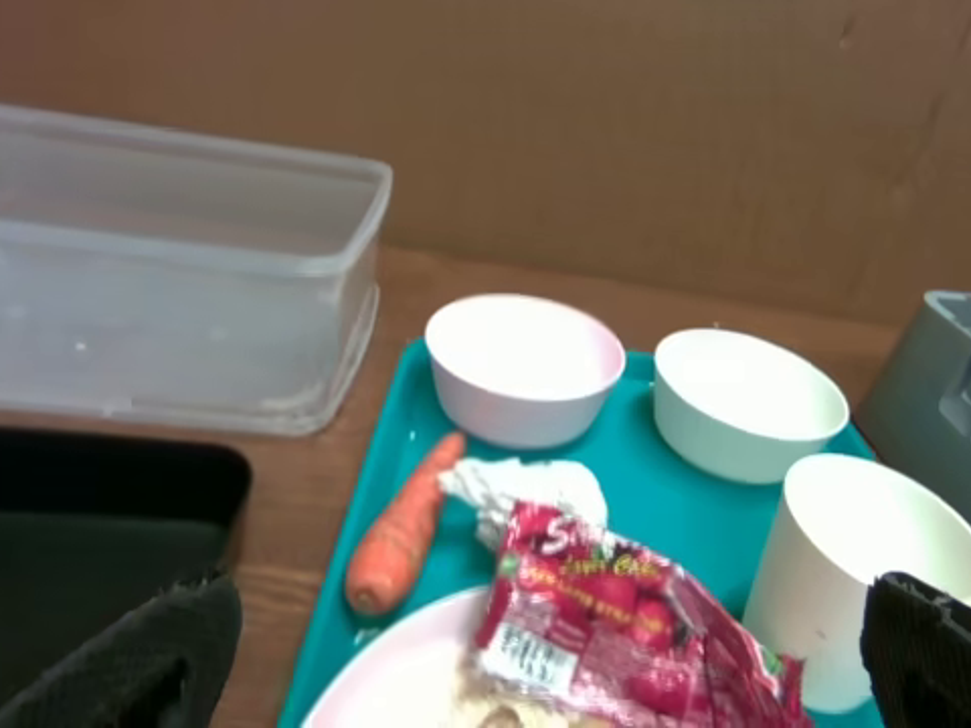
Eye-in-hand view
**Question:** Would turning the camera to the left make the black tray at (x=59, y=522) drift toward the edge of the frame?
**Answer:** No.

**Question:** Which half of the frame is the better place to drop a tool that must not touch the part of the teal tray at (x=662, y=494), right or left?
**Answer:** Left.

